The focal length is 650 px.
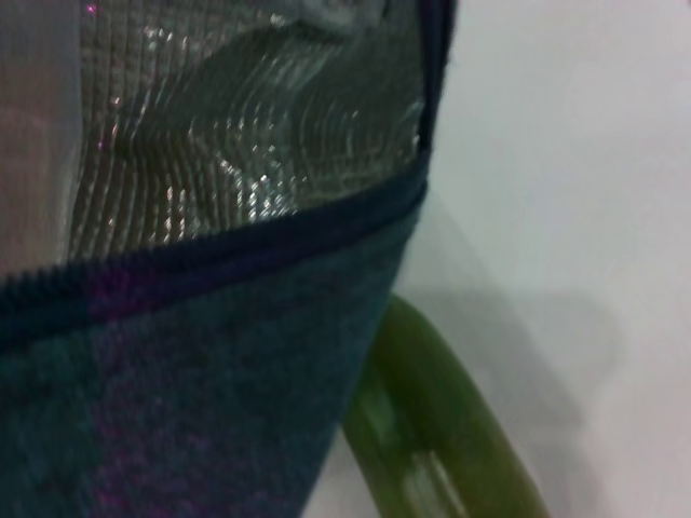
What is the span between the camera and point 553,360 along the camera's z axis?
249 mm

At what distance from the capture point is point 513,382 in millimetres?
246

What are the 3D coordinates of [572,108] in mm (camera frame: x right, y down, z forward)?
(93, -64, 277)

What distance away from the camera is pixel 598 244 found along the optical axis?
10.33 inches

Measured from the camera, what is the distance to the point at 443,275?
0.835ft

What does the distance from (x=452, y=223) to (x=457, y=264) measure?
0.67 inches

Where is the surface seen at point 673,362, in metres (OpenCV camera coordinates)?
(0.121, 0.038, 0.250)

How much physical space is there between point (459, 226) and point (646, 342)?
0.083 m

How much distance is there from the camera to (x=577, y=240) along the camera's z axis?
26.3 centimetres

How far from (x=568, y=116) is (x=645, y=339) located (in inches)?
3.81

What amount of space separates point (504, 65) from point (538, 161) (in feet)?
0.148

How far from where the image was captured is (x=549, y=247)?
26.1 centimetres

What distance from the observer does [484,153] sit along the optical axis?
0.894ft

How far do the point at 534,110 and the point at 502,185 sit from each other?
3.8cm

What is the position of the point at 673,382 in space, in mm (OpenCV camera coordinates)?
(121, 46, 249)

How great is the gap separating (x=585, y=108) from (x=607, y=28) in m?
0.036

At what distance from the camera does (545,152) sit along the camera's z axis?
0.901 ft

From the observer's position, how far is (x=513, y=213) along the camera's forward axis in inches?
10.45
